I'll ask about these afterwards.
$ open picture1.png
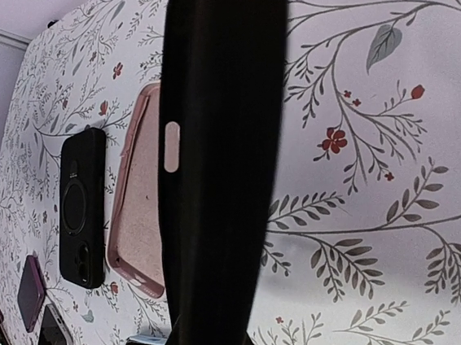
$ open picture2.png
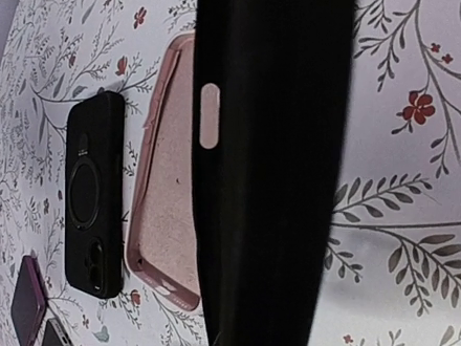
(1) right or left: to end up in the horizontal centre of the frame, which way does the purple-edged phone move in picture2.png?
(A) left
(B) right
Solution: (B)
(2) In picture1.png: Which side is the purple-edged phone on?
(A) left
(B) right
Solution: (A)
